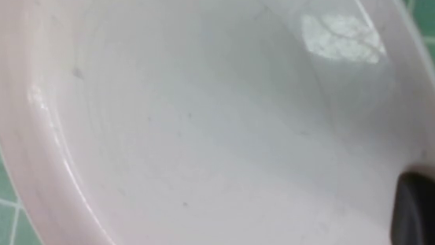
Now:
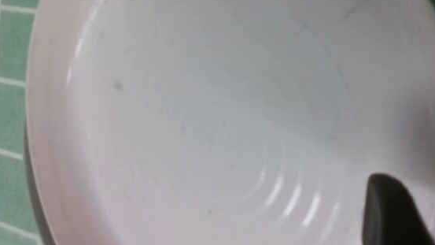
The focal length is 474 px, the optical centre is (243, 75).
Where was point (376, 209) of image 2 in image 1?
on the gripper
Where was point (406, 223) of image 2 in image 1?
on the gripper
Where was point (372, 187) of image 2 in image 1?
on the gripper
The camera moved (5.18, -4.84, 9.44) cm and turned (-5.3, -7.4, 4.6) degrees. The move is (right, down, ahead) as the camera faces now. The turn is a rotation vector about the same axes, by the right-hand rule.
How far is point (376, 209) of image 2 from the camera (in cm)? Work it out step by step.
Match in image 1: it moves with the camera, so can't triangulate
Depth by eye ≈ 9.5 cm
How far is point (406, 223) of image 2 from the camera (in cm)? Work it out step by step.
Match in image 1: it moves with the camera, so can't triangulate
Depth by eye ≈ 8.8 cm
